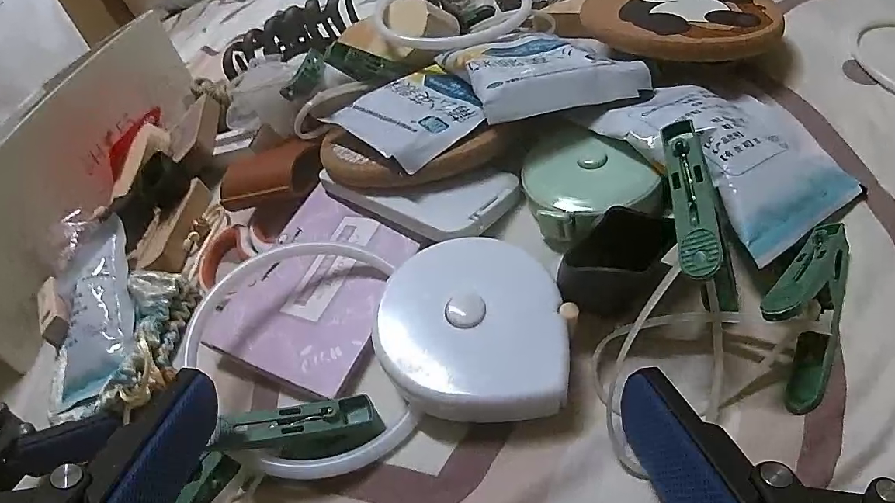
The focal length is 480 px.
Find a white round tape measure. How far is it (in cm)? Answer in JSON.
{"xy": [471, 331], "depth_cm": 11.7}
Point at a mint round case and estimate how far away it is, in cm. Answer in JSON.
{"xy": [587, 175], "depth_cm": 14.4}
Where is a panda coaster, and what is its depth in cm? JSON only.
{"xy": [688, 11], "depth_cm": 16.4}
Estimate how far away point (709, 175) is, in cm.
10.7
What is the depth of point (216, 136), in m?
0.286
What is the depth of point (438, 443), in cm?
11.5
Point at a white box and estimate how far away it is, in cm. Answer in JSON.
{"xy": [53, 183], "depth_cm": 26.6}
